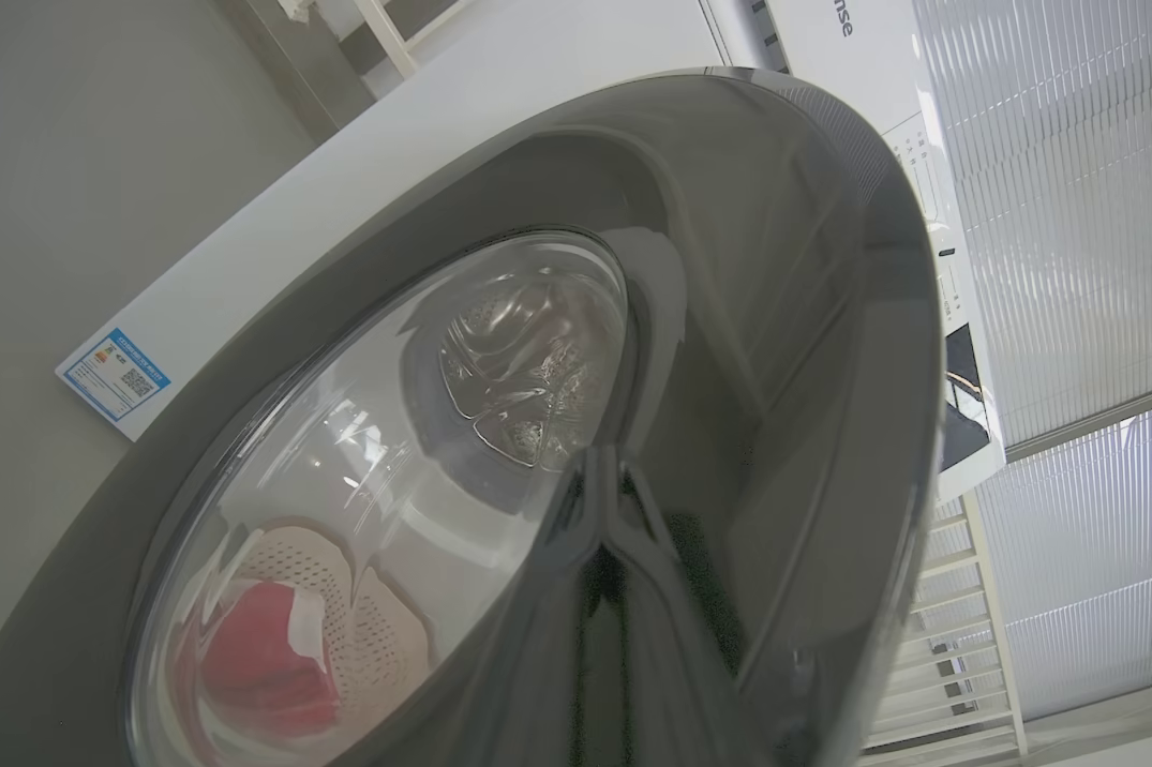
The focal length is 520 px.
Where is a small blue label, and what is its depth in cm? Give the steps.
Position in the image: (117, 378)
Opposite edges: (89, 350), (141, 402)
Size in the image = sqrt((141 - 89)**2 + (402 - 350)**2) = 74 px
Physical size ~ 6.8 cm
Distance = focal length * physical size / size in the image = 520 * 6.8 / 74 = 47.8 cm
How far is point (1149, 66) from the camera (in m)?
1.280
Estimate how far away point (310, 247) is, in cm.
43.8
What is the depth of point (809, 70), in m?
0.369
